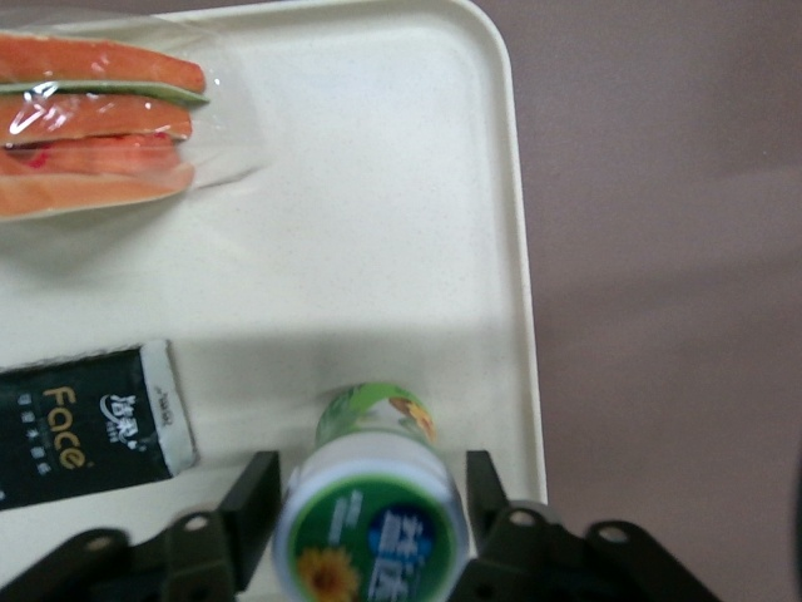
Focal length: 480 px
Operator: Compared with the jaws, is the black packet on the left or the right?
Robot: left
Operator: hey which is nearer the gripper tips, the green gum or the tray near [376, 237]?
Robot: the green gum
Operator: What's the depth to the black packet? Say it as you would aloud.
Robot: eighteen centimetres
